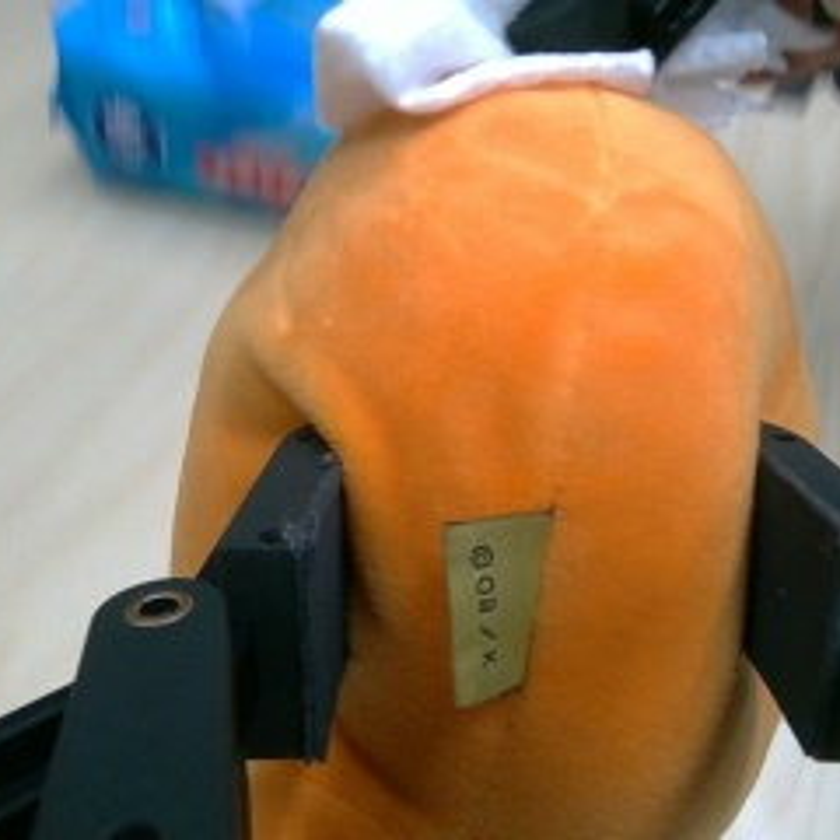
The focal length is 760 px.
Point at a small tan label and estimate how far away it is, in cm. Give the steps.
Position in the image: (498, 607)
Edge pixels: (498, 519), (498, 694)
Apparent size = 694 − 519 = 175 px
Physical size ≈ 1.9 cm
Depth = focal length × physical size / apparent size = 760 × 1.9 / 175 = 8.3 cm
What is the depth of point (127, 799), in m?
0.044
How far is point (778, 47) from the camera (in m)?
0.146
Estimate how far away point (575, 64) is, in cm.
10.1
